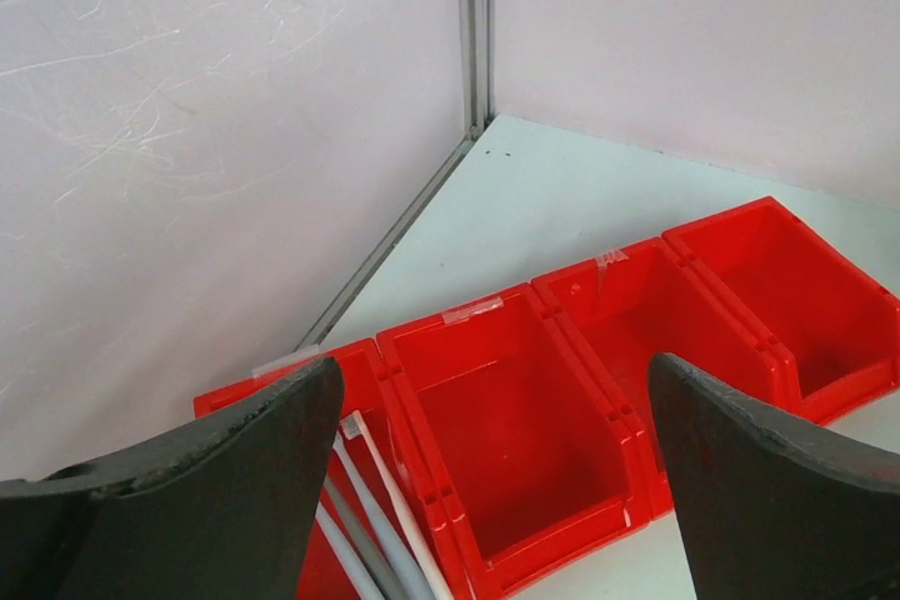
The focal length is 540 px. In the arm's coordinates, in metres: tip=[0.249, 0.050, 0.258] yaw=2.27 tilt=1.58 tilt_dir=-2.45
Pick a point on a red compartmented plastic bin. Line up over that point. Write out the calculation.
Red compartmented plastic bin: at (805, 300)
Spot straight below the gripper: (498, 570)
Error right in the image ≈ 0.267 m
Error up in the image ≈ 0.218 m
Image right, in the arm's axes = (cos(yaw), sin(yaw)) = (cos(2.27), sin(2.27)) = (-0.644, 0.765)
Image up, in the arm's axes = (-sin(yaw), cos(yaw)) = (-0.765, -0.644)
Move = error right × image right + error up × image up = 0.267 × (-0.644, 0.765) + 0.218 × (-0.765, -0.644) = (-0.339, 0.064) m
New position = tip + move = (0.249, 0.050) + (-0.339, 0.064) = (-0.090, 0.114) m
Length of the move = √((-0.339)² + 0.064²) = 0.345 m
Lined up before the move (within 0.02 m)? 0.345 ≥ 0.02, so no
